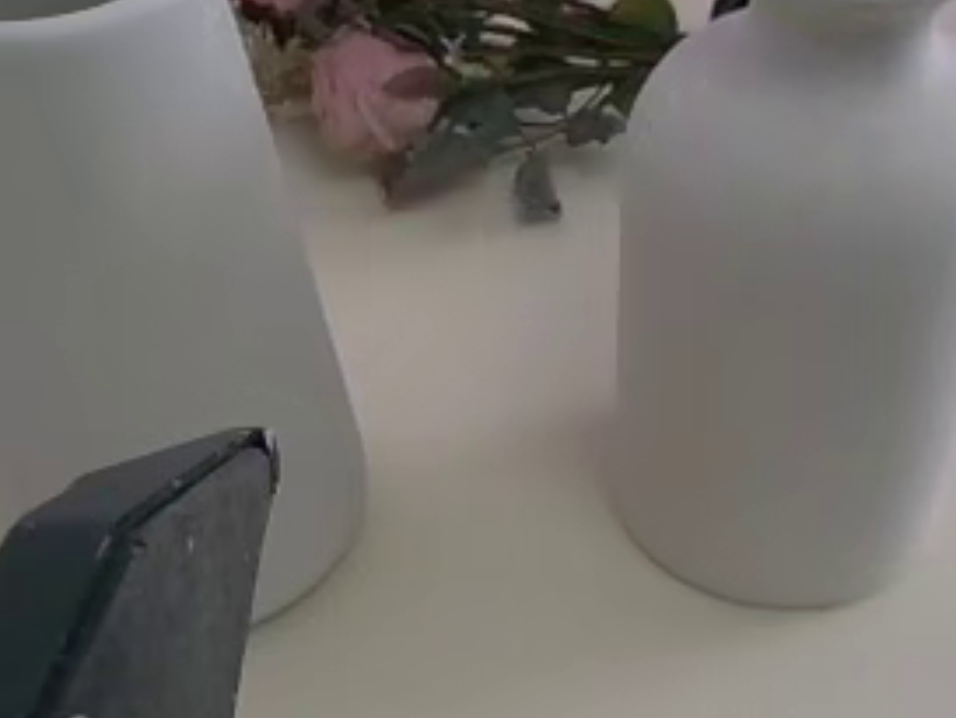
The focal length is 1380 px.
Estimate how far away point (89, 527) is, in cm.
7.7
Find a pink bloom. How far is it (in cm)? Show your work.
Location: (372, 92)
Endpoints: (313, 76), (431, 121)
Size in the image = √((431 - 313)² + (121 - 76)²) = 126 px
True size ≈ 4.0 cm
Distance = focal length · true size / size in the image = 1380 · 4.0 / 126 = 43.8 cm
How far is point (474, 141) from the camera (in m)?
0.427
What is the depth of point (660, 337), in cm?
27.1
